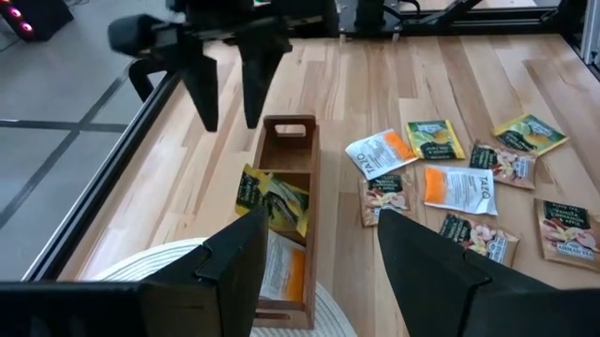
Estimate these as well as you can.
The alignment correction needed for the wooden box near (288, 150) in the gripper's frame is 3 cm to the left and 7 cm down.
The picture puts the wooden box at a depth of 44 cm.
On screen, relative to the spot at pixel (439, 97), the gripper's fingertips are lower.
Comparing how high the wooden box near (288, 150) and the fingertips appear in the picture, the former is higher.
